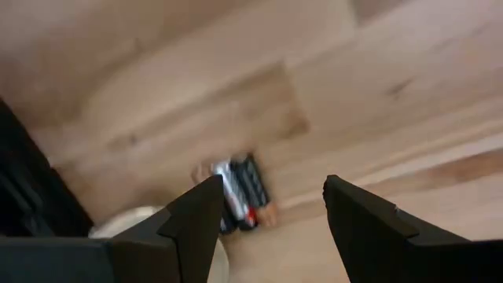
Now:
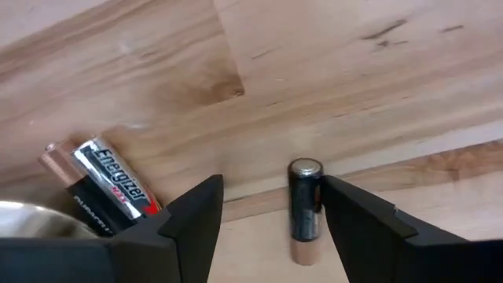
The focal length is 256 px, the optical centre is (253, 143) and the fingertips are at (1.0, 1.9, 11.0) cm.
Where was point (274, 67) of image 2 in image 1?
[328, 115]
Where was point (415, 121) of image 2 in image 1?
[427, 141]
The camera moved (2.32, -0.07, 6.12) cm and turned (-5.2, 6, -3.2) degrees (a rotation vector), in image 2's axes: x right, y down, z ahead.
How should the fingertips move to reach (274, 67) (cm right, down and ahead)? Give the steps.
In image 1: (328, 115)
Lens distortion: small
Without the rotation = (328, 115) rotated by (5.2, -6, 3.2) degrees = (303, 96)
Disparity in x = 303 - 274 = 29 px
Pixels from centre = 303 - 253 = 50 px
Depth = (focal length * move right - pixels from centre * move ahead) / disparity = (256 * 2.32 - 50 * 6.12) / 29 = (593.92 - 306) / 29 = 287.92 / 29 = 9.9 cm
Right of the camera = (x - centre x) * depth / focal length = (274 - 253) * 9.9 / 256 = 0.8 cm
Down from the camera = (y - centre y) * depth / focal length = (67 - 143) * 9.9 / 256 = -2.9 cm
From the fingertips = (right, down, depth) - fingertips = (0.8, -2.9, 9.9) - (1.0, 1.9, 11.0) = (-0.2, -4.8, -1.1) cm
Between the fingers? no
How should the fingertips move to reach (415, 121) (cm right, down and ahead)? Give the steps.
In image 1: (427, 141)
Lens distortion: small
Without the rotation = (427, 141) rotated by (5.2, -6, 3.2) degrees = (391, 127)
Disparity in x = 391 - 415 = -24 px
Pixels from centre = 391 - 253 = 138 px
Depth = (focal length * move right - pixels from centre * move ahead) / disparity = (256 * 2.32 - 138 * 6.12) / (-24) = (593.92 - 844.56) / (-24) = -250.64 / (-24) = 10.4 cm
Right of the camera = (x - centre x) * depth / focal length = (415 - 253) * 10.4 / 256 = 6.6 cm
Down from the camera = (y - centre y) * depth / focal length = (121 - 143) * 10.4 / 256 = -0.9 cm
From the fingertips = (right, down, depth) - fingertips = (6.6, -0.9, 10.4) - (1.0, 1.9, 11.0) = (5.6, -2.8, -0.6) cm
Between the fingers? no
